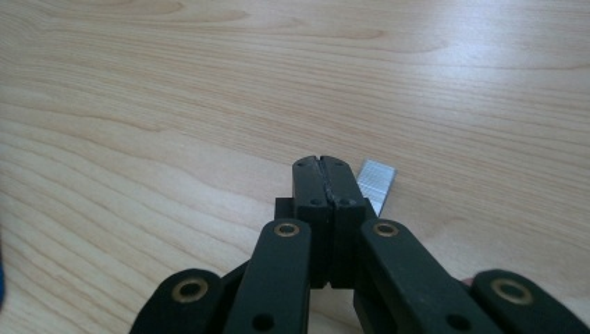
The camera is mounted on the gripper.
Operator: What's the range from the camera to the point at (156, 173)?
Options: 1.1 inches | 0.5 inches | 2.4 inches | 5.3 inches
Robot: 5.3 inches
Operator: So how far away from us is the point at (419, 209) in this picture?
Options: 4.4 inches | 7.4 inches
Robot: 4.4 inches
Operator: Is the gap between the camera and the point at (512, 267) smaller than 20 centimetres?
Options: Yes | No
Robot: Yes
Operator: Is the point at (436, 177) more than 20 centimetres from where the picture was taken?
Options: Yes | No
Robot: No
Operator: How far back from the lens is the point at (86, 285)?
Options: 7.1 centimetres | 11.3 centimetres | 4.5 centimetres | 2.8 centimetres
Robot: 11.3 centimetres
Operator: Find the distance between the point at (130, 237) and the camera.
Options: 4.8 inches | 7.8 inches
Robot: 4.8 inches
